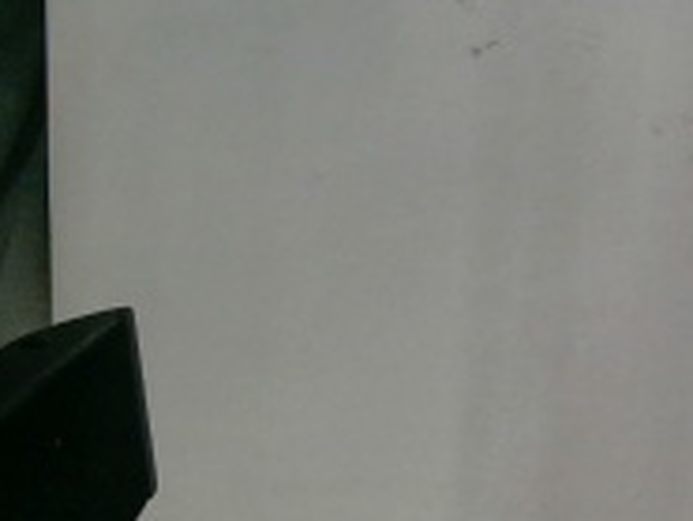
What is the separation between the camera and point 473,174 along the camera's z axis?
22.2cm

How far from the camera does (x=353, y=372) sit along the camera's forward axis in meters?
0.230

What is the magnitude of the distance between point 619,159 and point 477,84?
4.4 centimetres

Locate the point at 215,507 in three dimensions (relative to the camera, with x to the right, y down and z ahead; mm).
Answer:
(-37, 71, 240)

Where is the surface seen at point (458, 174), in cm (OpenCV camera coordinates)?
(3.1, -2.4, 22.3)

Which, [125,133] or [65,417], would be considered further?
[125,133]

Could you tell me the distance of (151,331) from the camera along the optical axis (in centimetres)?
24.0

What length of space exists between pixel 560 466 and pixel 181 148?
0.452ft

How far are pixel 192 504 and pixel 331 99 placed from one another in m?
0.122

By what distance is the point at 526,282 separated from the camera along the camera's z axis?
22.1 cm

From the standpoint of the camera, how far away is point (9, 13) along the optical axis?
0.354 meters

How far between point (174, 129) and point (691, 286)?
5.87 inches

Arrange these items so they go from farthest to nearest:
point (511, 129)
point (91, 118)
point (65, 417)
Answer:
1. point (91, 118)
2. point (511, 129)
3. point (65, 417)

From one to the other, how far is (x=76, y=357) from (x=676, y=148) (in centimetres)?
17.6

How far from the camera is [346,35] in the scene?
0.742ft

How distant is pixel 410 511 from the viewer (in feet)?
0.753

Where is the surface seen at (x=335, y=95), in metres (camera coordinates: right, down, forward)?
(-0.002, -0.045, 0.228)

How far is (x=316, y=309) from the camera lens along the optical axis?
0.231 metres

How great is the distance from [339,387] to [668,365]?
9.2 centimetres

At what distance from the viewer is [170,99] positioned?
0.236 meters

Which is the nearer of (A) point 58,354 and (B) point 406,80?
(A) point 58,354

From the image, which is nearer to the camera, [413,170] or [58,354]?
[58,354]

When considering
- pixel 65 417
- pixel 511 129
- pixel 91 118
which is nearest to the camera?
pixel 65 417
